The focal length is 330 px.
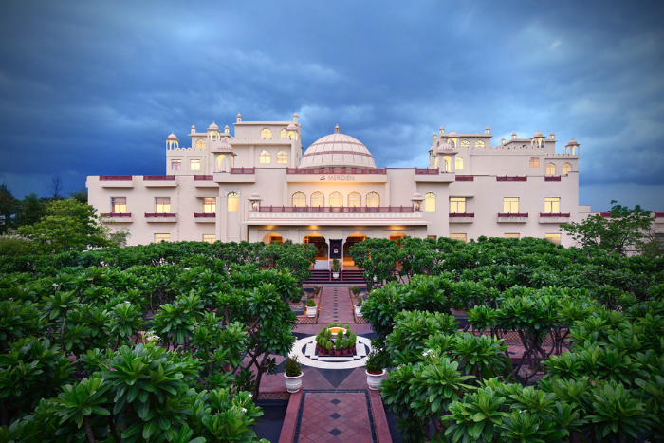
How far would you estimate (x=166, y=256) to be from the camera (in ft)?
62.7

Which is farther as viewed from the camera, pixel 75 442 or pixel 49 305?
pixel 49 305

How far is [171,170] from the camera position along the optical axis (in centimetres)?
3875

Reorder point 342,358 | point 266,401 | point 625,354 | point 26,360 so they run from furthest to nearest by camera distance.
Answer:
1. point 342,358
2. point 266,401
3. point 625,354
4. point 26,360

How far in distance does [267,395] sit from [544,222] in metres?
32.9

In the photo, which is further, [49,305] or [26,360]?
[49,305]

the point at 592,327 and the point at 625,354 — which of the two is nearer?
the point at 625,354

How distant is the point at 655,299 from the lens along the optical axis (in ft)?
24.1

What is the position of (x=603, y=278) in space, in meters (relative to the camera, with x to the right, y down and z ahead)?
(8.29, 1.74, 9.94)

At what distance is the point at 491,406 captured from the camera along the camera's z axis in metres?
3.19

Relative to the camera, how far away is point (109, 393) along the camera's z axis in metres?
2.88

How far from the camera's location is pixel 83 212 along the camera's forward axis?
23.7 metres

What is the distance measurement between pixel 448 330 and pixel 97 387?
5085 millimetres

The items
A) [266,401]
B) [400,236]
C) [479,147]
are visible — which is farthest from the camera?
[479,147]

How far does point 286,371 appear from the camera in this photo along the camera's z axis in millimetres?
9719

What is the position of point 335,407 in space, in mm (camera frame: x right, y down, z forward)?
(94, 5277, 9250)

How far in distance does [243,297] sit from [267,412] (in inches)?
156

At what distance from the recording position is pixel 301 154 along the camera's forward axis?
138 feet

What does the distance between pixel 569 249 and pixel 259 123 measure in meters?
32.3

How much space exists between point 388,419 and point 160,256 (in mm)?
15121

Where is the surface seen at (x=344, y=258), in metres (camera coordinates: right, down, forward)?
(1.31, 3.78, 33.34)

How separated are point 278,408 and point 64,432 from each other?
7.32m

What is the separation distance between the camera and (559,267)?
13.3m
